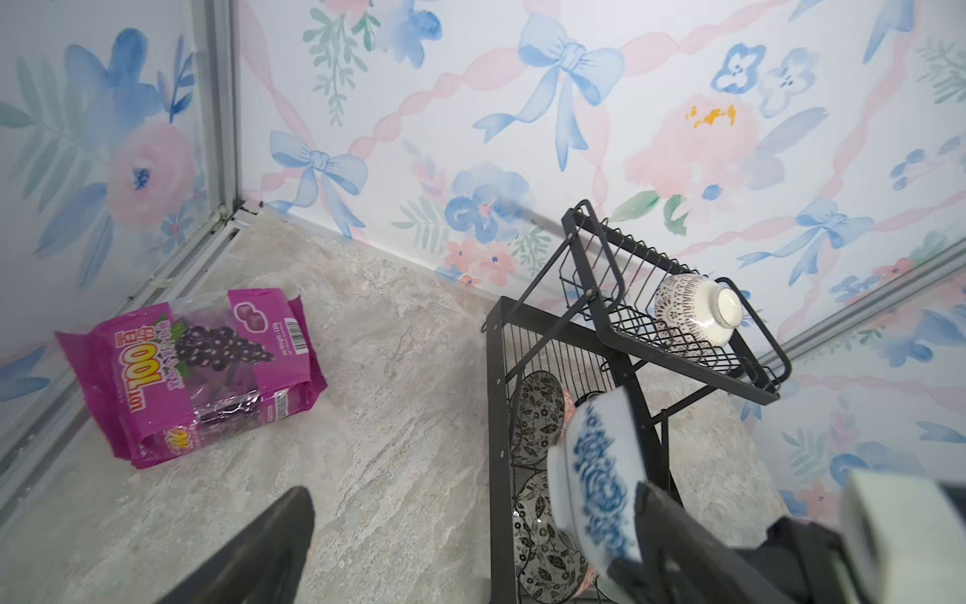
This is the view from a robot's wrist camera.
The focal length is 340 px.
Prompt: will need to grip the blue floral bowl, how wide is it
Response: I'd say 2.3 in.

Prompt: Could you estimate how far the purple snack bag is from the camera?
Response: Roughly 11.9 in.

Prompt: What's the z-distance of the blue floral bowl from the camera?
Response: It's 7.8 in away.

